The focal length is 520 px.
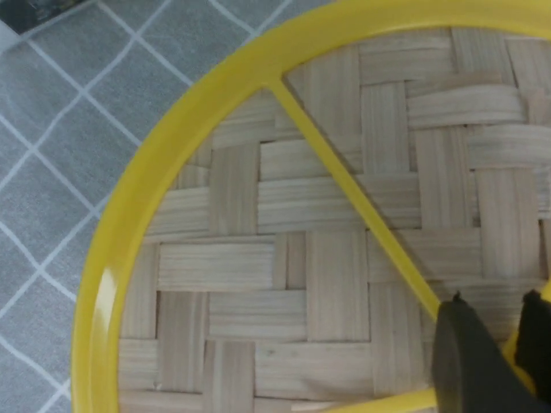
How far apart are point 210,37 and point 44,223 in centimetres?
12.6

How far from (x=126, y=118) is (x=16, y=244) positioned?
0.084 meters

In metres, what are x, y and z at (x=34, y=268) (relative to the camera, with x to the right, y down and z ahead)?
(-0.120, 0.031, 0.264)

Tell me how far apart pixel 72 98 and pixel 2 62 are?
0.044m

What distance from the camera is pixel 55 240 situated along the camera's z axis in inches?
10.42

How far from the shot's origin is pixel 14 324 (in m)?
0.261

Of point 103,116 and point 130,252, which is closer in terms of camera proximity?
point 130,252

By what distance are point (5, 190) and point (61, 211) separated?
0.033 meters

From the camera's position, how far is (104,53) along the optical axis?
0.275 meters

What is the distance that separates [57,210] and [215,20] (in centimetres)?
12.5

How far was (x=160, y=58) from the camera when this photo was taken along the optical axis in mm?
269

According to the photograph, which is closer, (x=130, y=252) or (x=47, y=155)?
(x=130, y=252)

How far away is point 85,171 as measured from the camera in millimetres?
266

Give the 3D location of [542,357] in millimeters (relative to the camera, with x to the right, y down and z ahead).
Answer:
(50, 29, 97)

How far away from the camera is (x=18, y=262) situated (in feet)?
0.873

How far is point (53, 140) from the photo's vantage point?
0.890ft

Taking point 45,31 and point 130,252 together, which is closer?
point 130,252

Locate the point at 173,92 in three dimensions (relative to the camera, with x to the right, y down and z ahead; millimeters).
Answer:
(-51, -57, 264)

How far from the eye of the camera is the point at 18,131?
0.902 feet

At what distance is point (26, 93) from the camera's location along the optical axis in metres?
0.277

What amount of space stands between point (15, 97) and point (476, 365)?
0.268 m
